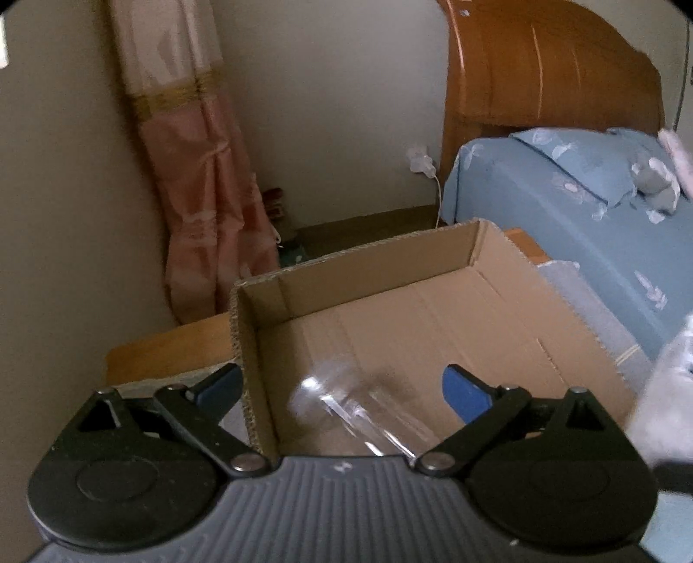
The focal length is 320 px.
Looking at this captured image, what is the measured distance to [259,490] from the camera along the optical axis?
0.046m

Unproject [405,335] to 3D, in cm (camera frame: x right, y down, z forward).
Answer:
(5.5, 4.0, 28.2)

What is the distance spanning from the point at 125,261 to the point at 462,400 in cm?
57.2

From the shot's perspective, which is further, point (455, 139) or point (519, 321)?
point (455, 139)

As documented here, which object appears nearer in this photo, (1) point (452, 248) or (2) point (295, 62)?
(1) point (452, 248)

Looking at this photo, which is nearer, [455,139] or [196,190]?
[196,190]

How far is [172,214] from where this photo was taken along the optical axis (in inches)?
27.38

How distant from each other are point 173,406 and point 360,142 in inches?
43.36

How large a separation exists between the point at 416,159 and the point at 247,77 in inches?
26.30

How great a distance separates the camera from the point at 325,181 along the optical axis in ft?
3.624

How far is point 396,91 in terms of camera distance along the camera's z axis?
923 mm

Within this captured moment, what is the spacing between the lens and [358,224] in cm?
125.6

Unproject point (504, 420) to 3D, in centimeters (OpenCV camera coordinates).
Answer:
(4.1, 3.3, 7.0)

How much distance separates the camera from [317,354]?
27.1 centimetres

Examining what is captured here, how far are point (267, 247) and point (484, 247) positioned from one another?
0.639 meters

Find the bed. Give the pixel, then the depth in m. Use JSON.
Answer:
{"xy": [563, 208], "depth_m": 0.637}

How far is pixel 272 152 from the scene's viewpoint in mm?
965

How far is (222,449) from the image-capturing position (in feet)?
0.206
